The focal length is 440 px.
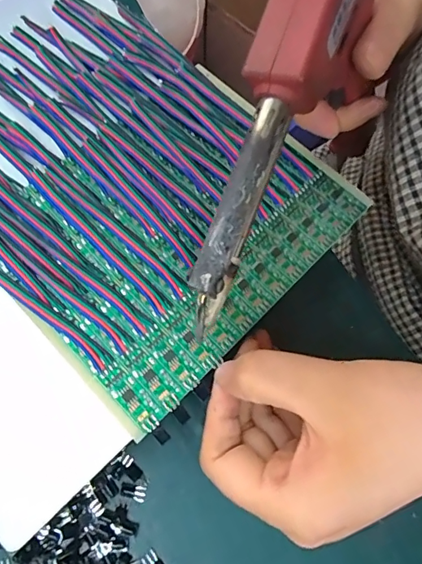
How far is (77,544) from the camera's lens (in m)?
0.196

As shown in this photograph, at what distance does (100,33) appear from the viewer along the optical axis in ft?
0.819

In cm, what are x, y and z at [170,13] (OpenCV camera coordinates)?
(-6.0, -39.1, 60.3)

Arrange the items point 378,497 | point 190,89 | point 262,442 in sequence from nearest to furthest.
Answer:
point 378,497, point 262,442, point 190,89

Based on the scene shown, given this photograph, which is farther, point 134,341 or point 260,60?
point 134,341

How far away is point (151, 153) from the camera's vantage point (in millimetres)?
229

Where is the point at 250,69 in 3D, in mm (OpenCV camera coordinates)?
(15, -84, 167)

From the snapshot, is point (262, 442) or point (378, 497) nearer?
point (378, 497)

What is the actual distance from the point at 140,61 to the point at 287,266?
0.145 m

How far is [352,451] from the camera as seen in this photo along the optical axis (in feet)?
0.532

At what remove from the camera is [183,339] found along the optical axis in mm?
199

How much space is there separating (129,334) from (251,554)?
0.114 m

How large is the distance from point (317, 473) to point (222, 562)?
7.8 centimetres

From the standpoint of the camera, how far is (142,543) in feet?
0.663

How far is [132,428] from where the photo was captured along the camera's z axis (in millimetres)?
186

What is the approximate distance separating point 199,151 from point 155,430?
14.2 cm

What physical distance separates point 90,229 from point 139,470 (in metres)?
0.118

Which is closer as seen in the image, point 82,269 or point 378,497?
point 378,497

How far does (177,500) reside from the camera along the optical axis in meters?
0.209

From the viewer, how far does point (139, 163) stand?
227mm

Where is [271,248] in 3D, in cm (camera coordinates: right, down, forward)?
(2.9, -1.8, 21.8)

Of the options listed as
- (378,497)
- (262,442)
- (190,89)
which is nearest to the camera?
(378,497)

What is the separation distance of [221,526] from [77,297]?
12.4 cm
